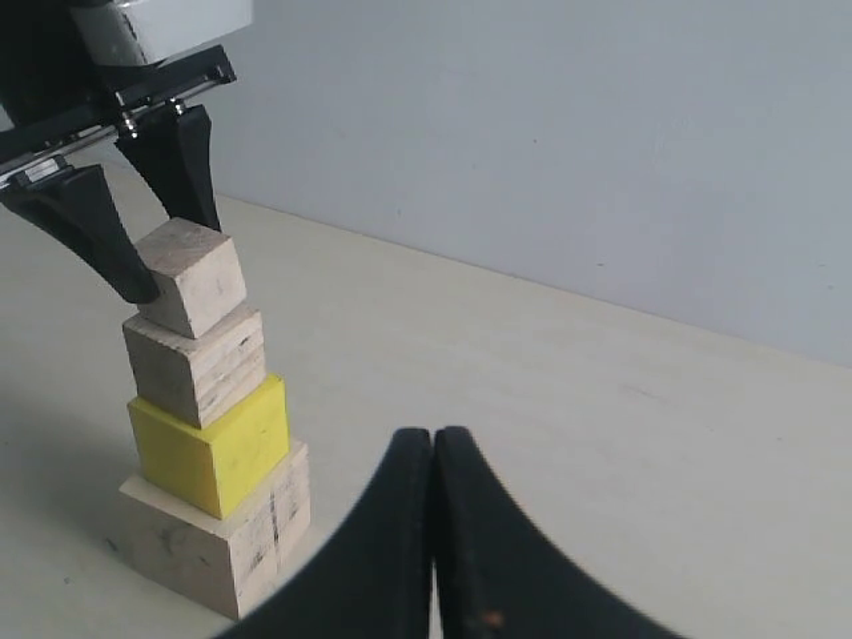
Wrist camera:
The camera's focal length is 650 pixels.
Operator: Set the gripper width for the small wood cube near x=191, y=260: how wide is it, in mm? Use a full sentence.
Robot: The width across the small wood cube near x=191, y=260 works out to 44 millimeters.
